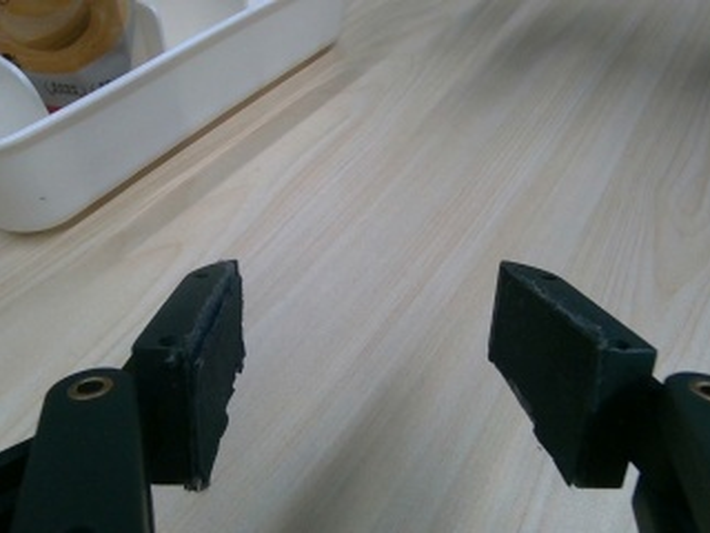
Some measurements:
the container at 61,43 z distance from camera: 18 centimetres
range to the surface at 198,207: 20 centimetres
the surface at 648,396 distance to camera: 7 centimetres
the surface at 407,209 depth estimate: 21 centimetres
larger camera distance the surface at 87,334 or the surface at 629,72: the surface at 629,72
